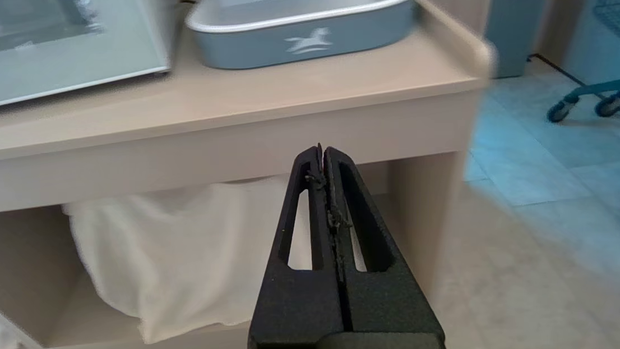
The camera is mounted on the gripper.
Is the spot at pixel <23, 292> farther from the camera than the spot at pixel <564, 232>? Reply YES or NO.
NO
Distance from camera: which is greater, the spot at pixel <350, 145> or the spot at pixel <506, 290>?
The spot at pixel <506, 290>
How far away does the spot at pixel <38, 322> sit from the point where this was shot? [inches] Round it. Don't use digits.
Twenty-nine inches
Camera distance of the spot at pixel <100, 105>? [inches] Round it. Don't use digits.
Nineteen inches
Need depth of the spot at pixel <340, 115> from the camera. [inches] Round it. Don't use digits.
Seventeen inches
